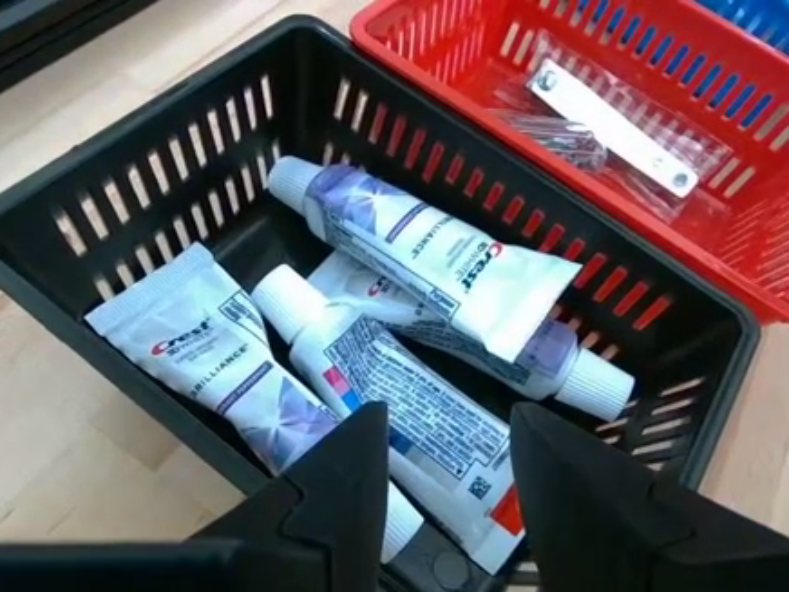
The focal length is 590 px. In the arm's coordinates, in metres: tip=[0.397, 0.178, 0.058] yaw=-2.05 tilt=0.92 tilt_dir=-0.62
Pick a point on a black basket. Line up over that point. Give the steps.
Black basket: pixel (31, 227)
Going straight down, the gripper lands at: (407, 500)
Gap right in the image: about -0.091 m
Gap up in the image: about 0.044 m
Image right, in the arm's axes = (cos(yaw), sin(yaw)) = (cos(-2.05), sin(-2.05)) = (-0.461, -0.887)
Image up, in the arm's axes = (-sin(yaw), cos(yaw)) = (0.887, -0.461)
Move = gap right * image right + gap up * image up = -0.091 * (-0.461, -0.887) + 0.044 * (0.887, -0.461) = (0.081, 0.060) m
Target = tip + move = (0.397, 0.178) + (0.081, 0.060) = (0.478, 0.238) m
Distance to move = sqrt(0.081^2 + 0.060^2) = 0.101 m
Already lined up (within 0.02 m)? 0.101 >= 0.02, so no
